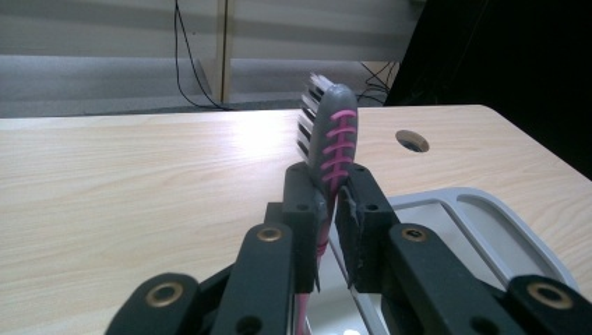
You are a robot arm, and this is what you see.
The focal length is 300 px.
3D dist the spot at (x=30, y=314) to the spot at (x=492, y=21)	1464mm
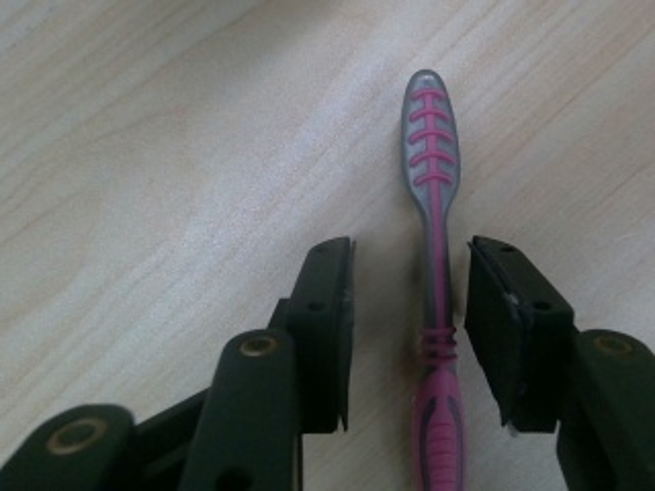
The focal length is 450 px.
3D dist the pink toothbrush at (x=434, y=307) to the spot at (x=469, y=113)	52mm
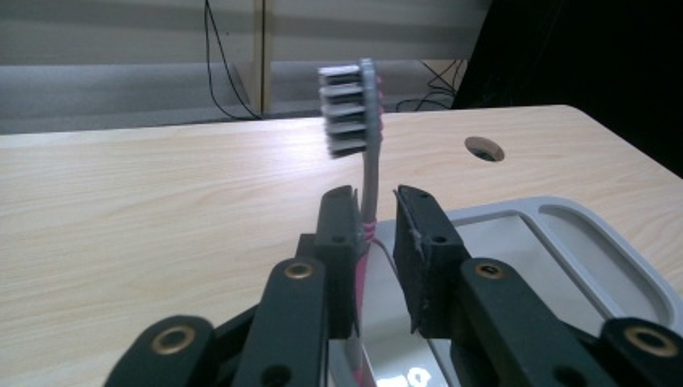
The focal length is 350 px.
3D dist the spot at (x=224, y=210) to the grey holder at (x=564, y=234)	235mm
